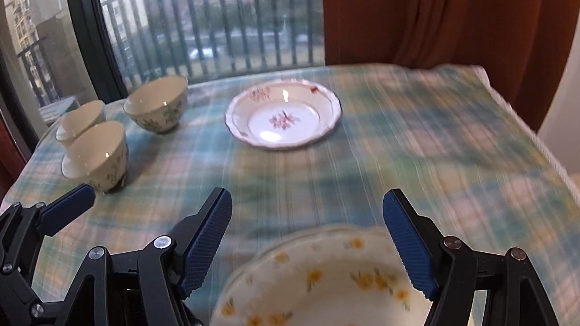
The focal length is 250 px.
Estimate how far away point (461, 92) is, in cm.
45.0
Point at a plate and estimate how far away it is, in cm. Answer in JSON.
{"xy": [287, 114], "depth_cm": 40.0}
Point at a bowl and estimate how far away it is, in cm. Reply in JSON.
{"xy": [148, 114], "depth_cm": 31.9}
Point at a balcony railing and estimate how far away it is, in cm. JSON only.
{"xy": [171, 23], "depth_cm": 61.2}
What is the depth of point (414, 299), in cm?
15.9
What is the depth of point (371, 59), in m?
0.513
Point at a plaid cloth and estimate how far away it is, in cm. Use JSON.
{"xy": [437, 136], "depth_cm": 35.2}
